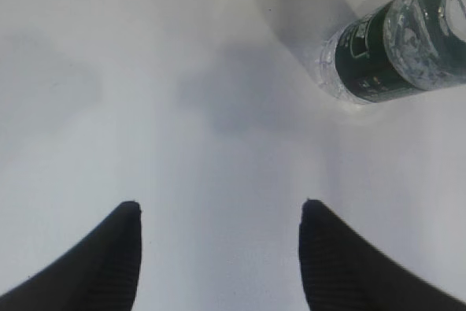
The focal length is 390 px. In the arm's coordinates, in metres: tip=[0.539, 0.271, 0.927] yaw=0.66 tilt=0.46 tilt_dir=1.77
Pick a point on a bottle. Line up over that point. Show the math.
Bottle: pixel (405, 49)
Where the gripper would land: (174, 182)
Error right in the picture: about 0.102 m
Error up in the picture: about 0.073 m
Picture right, in the arm's axes = (cos(yaw), sin(yaw)) = (cos(0.66), sin(0.66)) = (0.790, 0.613)
Picture up, in the arm's axes = (-sin(yaw), cos(yaw)) = (-0.613, 0.790)
Move = error right * picture right + error up * picture up = 0.102 * (0.790, 0.613) + 0.073 * (-0.613, 0.790) = (0.036, 0.120) m
Target = tip + move = (0.539, 0.271) + (0.036, 0.120) = (0.575, 0.391) m
Length of the move = sqrt(0.036^2 + 0.120^2) = 0.125 m
Lined up before the move (within 0.02 m)? 0.125 >= 0.02, so no
